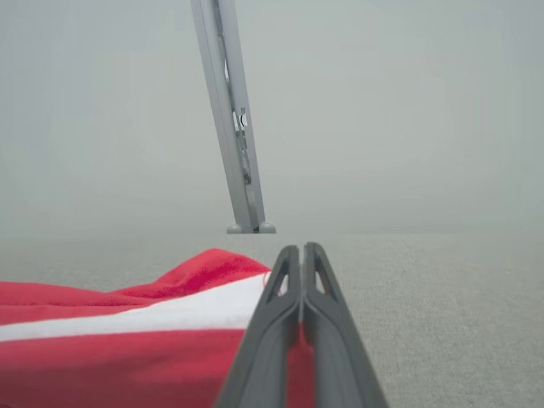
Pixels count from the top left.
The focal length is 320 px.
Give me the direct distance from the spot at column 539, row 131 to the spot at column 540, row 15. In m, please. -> 0.187
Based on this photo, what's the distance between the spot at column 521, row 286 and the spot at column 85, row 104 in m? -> 0.798
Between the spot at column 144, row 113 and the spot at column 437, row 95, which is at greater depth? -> spot at column 144, row 113
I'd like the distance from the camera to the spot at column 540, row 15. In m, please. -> 0.445
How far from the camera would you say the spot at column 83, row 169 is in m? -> 0.756
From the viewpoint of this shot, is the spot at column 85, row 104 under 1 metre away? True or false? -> True.
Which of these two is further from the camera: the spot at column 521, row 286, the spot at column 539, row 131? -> spot at column 539, row 131
